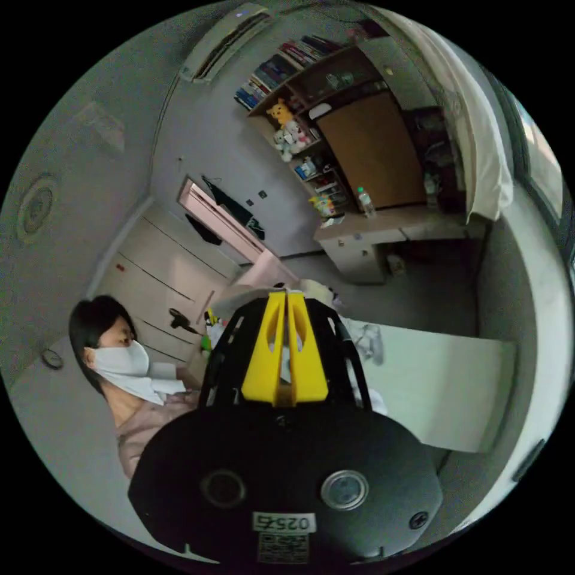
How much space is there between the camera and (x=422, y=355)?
0.49 meters

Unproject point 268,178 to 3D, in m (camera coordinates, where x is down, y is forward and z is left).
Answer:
(-1.078, 1.361, 0.180)

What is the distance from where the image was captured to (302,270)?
2.18 meters

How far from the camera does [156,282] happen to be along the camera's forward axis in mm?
2426

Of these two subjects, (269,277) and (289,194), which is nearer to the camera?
(289,194)

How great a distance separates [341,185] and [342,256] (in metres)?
0.52

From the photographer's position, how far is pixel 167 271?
8.333 ft

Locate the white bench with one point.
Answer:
[456,383]

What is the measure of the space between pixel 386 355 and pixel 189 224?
3277 millimetres

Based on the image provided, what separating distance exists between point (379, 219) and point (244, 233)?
93.79 inches

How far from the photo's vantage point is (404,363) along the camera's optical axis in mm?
519

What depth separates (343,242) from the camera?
112.0 centimetres

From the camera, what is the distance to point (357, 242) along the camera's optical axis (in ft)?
3.48

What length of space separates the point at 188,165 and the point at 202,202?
2.982ft

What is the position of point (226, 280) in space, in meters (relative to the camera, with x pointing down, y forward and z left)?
(-0.296, 3.300, 1.237)

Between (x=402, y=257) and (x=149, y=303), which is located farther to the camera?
(x=149, y=303)

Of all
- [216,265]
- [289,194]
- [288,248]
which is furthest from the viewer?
[216,265]

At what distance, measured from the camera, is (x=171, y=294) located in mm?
2619
